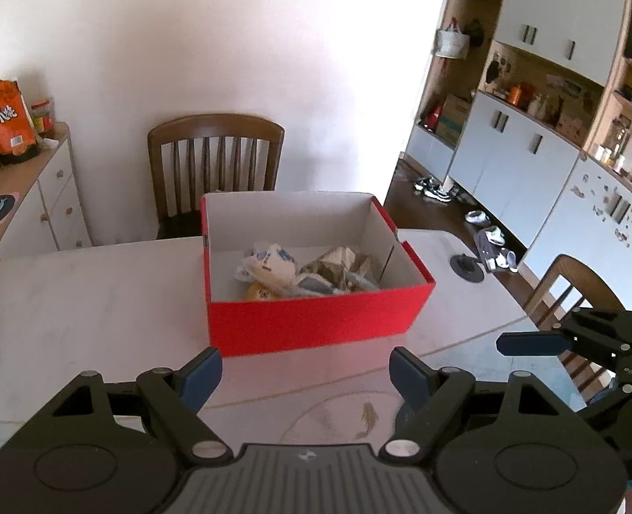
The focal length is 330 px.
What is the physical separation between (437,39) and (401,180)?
4.608 feet

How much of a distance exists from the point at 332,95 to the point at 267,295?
937 mm

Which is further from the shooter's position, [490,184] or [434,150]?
[434,150]

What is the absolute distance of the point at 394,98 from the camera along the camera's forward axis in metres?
1.17

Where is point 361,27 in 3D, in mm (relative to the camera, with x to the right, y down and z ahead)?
(165, -802, 934)

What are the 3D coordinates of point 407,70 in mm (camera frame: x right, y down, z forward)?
(359, -730, 1099)

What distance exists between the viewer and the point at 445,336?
480 mm

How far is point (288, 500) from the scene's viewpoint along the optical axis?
4.4 centimetres

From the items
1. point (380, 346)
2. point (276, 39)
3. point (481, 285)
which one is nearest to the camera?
point (380, 346)

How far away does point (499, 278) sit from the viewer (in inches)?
77.55

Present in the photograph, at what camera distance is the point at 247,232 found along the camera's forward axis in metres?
0.52

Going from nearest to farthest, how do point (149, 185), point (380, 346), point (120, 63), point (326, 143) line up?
point (380, 346) → point (120, 63) → point (149, 185) → point (326, 143)

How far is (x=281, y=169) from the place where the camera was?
48.40 inches

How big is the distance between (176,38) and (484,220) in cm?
238.5

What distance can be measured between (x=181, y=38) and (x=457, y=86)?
2543 mm

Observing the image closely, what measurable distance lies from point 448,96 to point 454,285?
2.52 m

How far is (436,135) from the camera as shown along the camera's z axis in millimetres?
2672

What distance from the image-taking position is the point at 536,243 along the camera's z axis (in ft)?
6.23

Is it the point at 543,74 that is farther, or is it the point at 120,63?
the point at 543,74

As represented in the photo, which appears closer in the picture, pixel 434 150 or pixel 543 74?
pixel 543 74

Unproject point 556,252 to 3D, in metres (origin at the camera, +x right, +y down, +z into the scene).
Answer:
(1.586, -0.051, 1.748)

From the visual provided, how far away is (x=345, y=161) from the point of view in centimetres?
130.3

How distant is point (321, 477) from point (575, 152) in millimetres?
2284
